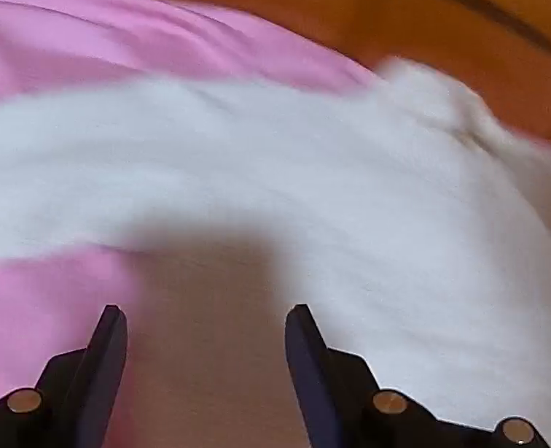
- From where the camera stands, is the point at column 154, row 427 or the point at column 173, row 103 closer?
- The point at column 154, row 427
- Compare the point at column 451, row 317 with the point at column 234, row 330: which one is closer to the camera?
- The point at column 234, row 330
- how about the point at column 361, row 69, is it farther than 62 cm from the camera
(yes/no)
- No
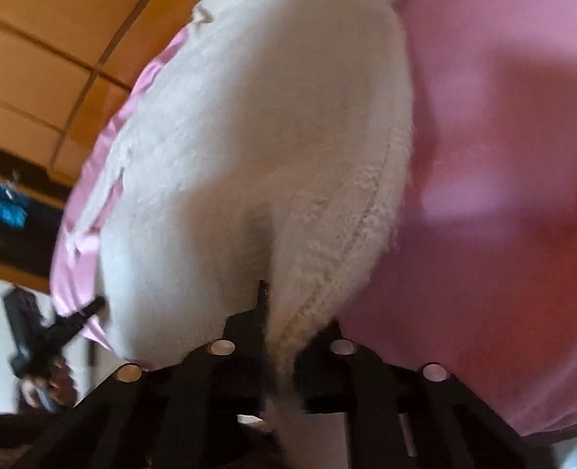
- From where the camera stands, is the point at column 50, row 90 or the point at column 413, row 219 closer?
- The point at column 413, row 219
- Compare the point at column 423, row 377 with the point at column 419, row 170: which one is closer to the camera?
- The point at column 423, row 377
- how about the point at column 496, row 388, is it farther than 7 cm from the camera
(yes/no)
- Yes
